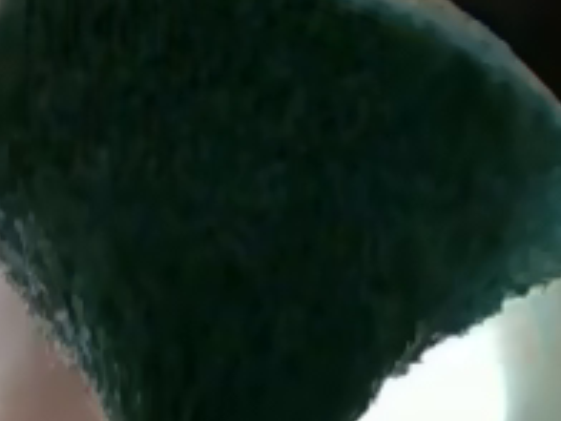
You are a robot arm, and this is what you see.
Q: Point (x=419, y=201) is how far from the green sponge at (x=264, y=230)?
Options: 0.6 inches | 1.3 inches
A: 0.6 inches
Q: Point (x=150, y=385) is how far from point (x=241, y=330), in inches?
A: 0.3 inches.
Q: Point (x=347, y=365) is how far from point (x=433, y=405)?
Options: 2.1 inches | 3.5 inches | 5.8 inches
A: 3.5 inches
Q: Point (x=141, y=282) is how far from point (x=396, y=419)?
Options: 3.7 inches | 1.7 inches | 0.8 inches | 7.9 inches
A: 3.7 inches
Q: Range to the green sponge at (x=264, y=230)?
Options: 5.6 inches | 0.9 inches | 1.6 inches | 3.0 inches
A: 3.0 inches
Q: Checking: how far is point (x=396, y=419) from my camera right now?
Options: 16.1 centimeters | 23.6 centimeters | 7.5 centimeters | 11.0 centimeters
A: 16.1 centimeters
